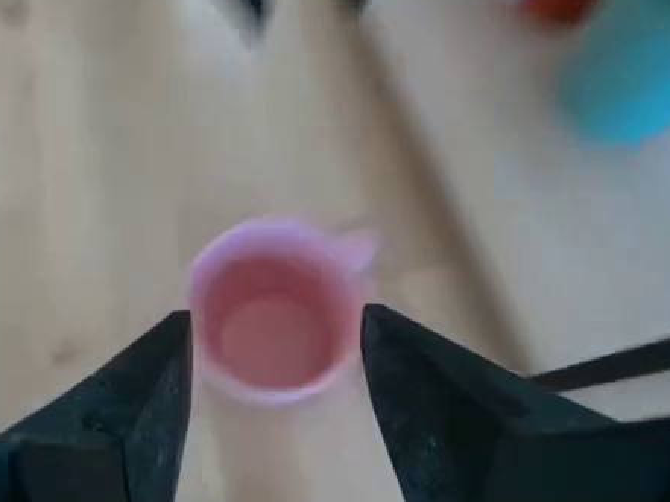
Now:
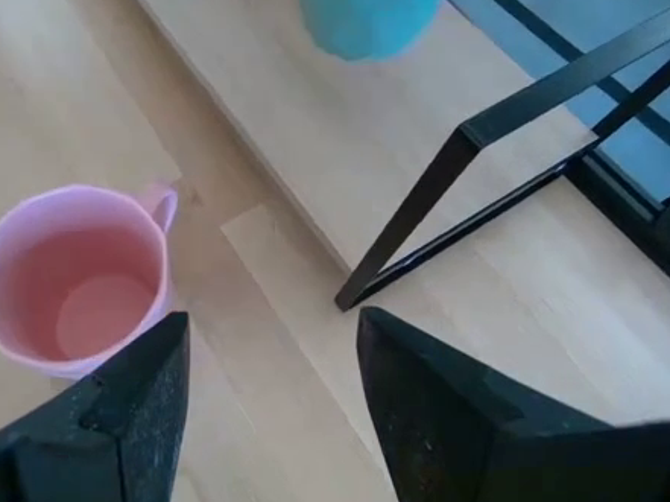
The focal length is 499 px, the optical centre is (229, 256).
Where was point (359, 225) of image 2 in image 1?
[556, 326]
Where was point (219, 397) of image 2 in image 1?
[358, 448]
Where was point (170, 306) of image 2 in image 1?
[331, 343]
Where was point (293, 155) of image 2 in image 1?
[500, 233]
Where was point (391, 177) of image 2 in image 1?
[605, 283]
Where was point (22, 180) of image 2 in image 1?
[219, 182]
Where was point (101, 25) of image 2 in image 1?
[322, 45]
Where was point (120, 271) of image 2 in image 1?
[293, 297]
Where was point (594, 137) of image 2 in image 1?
out of view
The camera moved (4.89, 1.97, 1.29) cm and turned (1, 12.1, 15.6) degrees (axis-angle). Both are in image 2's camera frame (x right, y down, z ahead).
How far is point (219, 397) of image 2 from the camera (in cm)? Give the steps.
Same point in image 1: (358, 448)
Lens distortion: small
Corrected for the turn = (358, 448) rotated by (-1, -12.1, -15.6) degrees = (297, 423)
Shift in x = 297 - 219 = 78 px
Pixels from centre = 297 - 229 = 68 px
Depth = (focal length × move right - pixels from centre × move ahead) / shift = (499 × 4.89 - 68 × 1.29) / 78 = (2440.11 - 87.72) / 78 = 2352.39 / 78 = 30.2 cm
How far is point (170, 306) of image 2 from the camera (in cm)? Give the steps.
Same point in image 1: (331, 343)
Lens distortion: small
Corrected for the turn = (331, 343) rotated by (-1, -12.1, -15.6) degrees = (246, 334)
Shift in x = 246 - 170 = 76 px
Pixels from centre = 246 - 229 = 17 px
Depth = (focal length × move right - pixels from centre × move ahead) / shift = (499 × 4.89 - 17 × 1.29) / 76 = (2440.11 - 21.93) / 76 = 2418.18 / 76 = 31.8 cm
